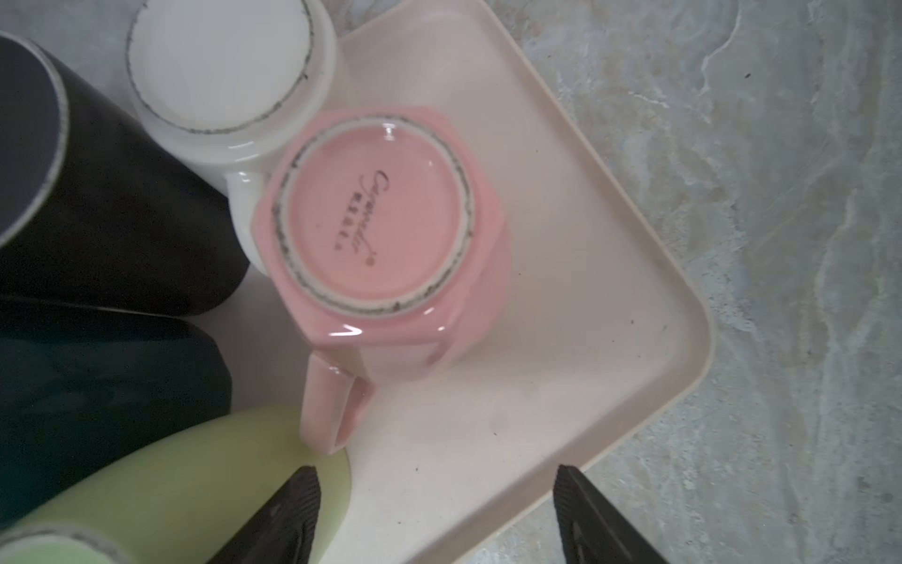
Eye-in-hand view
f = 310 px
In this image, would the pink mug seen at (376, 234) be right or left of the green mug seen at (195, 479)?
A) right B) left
A
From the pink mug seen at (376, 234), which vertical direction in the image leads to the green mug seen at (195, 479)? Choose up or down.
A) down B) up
A
